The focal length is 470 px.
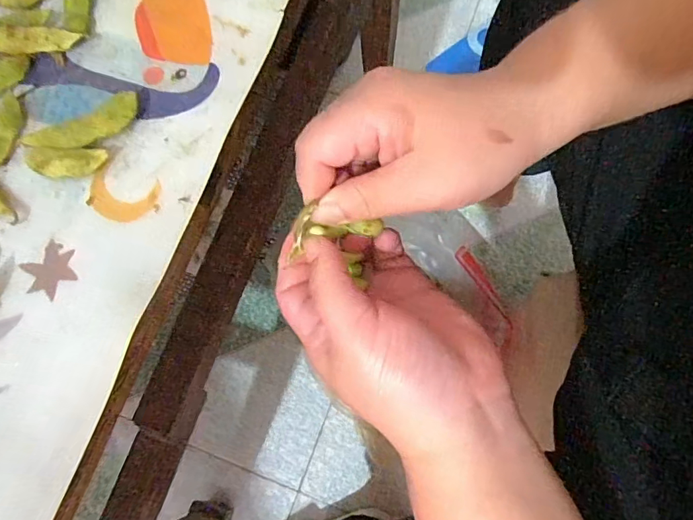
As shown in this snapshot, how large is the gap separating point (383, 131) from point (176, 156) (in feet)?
0.29

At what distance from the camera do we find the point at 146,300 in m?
0.18

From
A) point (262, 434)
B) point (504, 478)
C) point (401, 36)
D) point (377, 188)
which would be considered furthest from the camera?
point (401, 36)

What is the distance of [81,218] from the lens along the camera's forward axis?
193 millimetres

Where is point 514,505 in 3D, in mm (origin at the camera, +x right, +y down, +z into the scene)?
(62, 91, 174)

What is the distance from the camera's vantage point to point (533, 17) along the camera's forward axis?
0.38m

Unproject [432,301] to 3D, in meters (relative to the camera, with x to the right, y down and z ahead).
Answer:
(0.042, 0.020, 0.227)

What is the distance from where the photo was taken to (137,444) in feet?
1.06

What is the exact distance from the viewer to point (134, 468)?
31.7 cm

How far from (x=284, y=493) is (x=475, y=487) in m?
0.54

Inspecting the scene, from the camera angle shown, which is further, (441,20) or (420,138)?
(441,20)

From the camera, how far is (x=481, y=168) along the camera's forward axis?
193 mm

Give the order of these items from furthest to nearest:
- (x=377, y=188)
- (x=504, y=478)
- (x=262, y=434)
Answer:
(x=262, y=434)
(x=377, y=188)
(x=504, y=478)

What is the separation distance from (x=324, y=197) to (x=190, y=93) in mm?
74

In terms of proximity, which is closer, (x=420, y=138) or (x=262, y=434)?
(x=420, y=138)

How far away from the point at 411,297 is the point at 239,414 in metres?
0.51

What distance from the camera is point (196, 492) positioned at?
0.64m

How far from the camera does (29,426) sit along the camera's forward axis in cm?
17.2

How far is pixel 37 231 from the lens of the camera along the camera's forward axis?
19.2 cm

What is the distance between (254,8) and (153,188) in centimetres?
9.7

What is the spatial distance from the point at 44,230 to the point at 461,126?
17.6cm

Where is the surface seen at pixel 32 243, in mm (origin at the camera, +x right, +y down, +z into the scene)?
(-128, -7, 191)

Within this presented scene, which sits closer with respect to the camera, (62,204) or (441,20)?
(62,204)
